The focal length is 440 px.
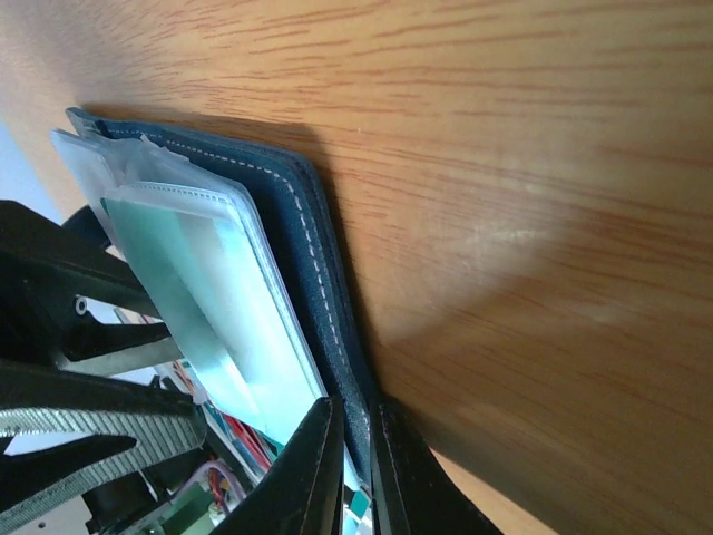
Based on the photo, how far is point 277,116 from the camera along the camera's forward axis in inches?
2.74

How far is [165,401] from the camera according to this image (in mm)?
103

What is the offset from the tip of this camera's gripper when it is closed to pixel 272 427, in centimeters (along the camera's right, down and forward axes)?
(-2.6, 1.7, 4.1)

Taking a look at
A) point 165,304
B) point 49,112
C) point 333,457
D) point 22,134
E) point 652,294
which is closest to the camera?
point 652,294

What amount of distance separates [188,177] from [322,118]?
38 millimetres

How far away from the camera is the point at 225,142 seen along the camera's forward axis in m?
0.081

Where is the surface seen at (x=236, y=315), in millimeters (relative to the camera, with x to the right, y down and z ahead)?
(-27, 12, 101)

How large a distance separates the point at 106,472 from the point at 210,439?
0.408 metres

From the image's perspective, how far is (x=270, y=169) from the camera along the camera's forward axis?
7.1 centimetres

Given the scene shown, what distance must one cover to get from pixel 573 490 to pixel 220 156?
0.080 m

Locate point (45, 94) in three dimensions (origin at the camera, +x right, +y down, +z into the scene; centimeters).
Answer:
(-15.1, -8.3, 21.2)

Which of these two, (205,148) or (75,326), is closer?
(205,148)

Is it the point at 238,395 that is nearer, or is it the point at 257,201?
the point at 257,201

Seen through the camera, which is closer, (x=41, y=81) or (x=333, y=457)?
(x=333, y=457)

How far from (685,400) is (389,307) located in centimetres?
4.2

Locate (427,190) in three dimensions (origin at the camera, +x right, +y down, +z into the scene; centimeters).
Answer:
(0.9, -0.9, 5.4)

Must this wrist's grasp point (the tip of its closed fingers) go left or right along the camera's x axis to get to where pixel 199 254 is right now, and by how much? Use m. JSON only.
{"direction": "left", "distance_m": 0.034}

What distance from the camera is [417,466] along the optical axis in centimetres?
6.2

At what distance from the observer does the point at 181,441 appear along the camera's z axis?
10.9cm

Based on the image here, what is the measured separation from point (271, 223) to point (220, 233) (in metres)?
0.011

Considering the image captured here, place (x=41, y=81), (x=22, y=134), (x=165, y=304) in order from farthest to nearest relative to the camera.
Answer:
(x=22, y=134) → (x=41, y=81) → (x=165, y=304)

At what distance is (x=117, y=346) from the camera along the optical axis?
14.8 cm

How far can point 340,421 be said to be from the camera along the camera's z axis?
84 mm

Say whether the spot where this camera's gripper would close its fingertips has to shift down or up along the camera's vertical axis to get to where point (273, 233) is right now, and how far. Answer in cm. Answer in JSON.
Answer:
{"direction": "up", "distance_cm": 4.0}

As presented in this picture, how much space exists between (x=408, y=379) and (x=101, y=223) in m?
0.159

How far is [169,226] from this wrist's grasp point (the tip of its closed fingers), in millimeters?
59

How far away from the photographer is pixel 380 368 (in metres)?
0.089
